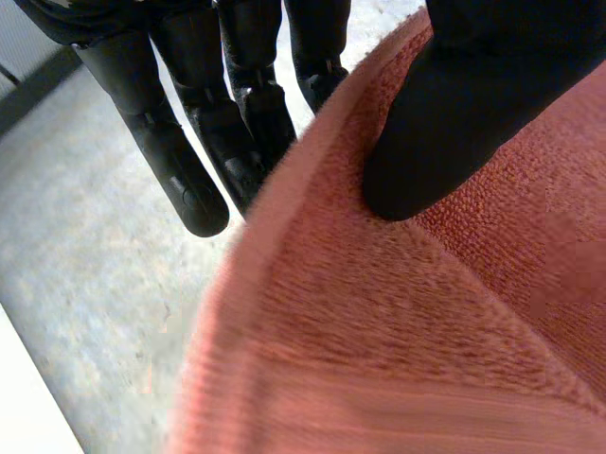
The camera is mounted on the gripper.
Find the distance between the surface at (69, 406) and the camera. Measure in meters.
Its depth is about 0.607 m.
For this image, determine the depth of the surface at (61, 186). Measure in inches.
Roughly 35.1 in.
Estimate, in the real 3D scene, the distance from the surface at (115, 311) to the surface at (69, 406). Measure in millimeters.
Around 162 mm, point to point.
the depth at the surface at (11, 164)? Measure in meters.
Close to 1.008 m.
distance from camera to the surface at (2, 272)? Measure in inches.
The surface at (2, 272) sits about 31.7 in away.
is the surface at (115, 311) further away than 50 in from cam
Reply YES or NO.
NO
